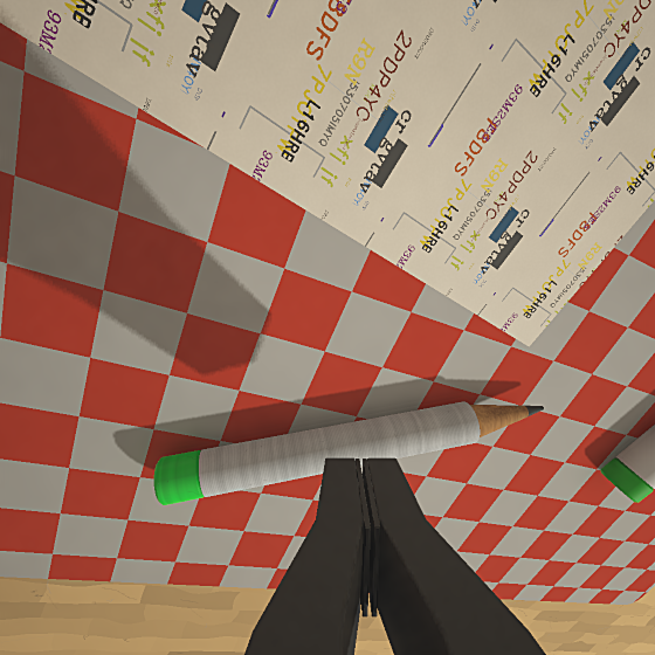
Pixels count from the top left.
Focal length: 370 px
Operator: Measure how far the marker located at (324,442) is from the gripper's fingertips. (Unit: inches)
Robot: 1.0
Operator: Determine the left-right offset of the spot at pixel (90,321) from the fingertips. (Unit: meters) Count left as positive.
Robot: +0.079
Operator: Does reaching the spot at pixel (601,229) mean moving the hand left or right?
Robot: right
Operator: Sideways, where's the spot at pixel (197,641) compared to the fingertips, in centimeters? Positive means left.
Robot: +7.7
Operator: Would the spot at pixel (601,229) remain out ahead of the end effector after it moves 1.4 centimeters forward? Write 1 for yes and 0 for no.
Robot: 1
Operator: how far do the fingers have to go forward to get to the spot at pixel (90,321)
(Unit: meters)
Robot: 0.010
